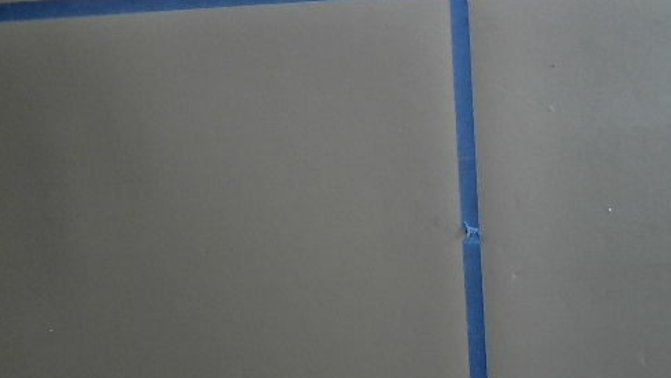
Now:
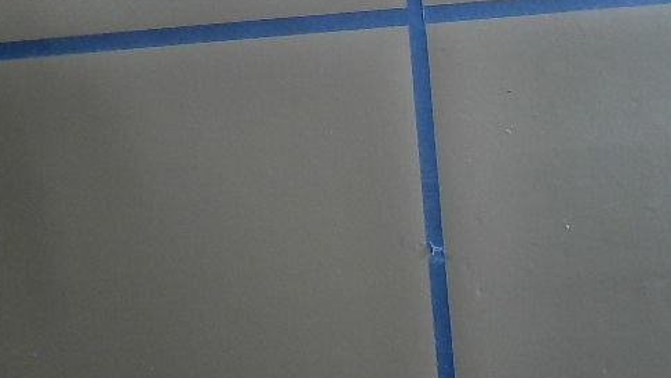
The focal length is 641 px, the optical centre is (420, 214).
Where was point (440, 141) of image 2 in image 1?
[478, 117]
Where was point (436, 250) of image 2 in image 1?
[471, 231]
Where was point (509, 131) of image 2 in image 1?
[551, 108]
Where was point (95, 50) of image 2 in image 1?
[116, 12]
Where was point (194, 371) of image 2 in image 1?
[216, 352]
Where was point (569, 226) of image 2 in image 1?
[612, 210]
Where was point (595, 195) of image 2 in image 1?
[640, 177]
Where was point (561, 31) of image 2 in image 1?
[610, 2]
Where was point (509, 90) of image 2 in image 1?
[553, 64]
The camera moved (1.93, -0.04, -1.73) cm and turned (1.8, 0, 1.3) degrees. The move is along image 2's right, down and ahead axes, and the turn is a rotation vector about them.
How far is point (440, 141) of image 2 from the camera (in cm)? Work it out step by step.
In image 1: (478, 117)
Lens distortion: small
Corrected for the turn = (478, 117) rotated by (-1.8, 0, -1.3) degrees = (476, 136)
Disparity in x = 476 - 440 = 36 px
Pixels from centre = 476 - 420 = 56 px
Depth = (focal length × move right - pixels from centre × move ahead) / disparity = (641 × 1.93 - 56 × (-1.73)) / 36 = (1237.13 - (-96.88)) / 36 = 1334.01 / 36 = 37.1 cm
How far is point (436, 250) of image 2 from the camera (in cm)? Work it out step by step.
In image 1: (471, 231)
Lens distortion: small
Corrected for the turn = (471, 231) rotated by (-1.8, 0, -1.3) degrees = (472, 250)
Disparity in x = 472 - 436 = 36 px
Pixels from centre = 472 - 420 = 52 px
Depth = (focal length × move right - pixels from centre × move ahead) / disparity = (641 × 1.93 - 52 × (-1.73)) / 36 = (1237.13 - (-89.96)) / 36 = 1327.09 / 36 = 36.9 cm
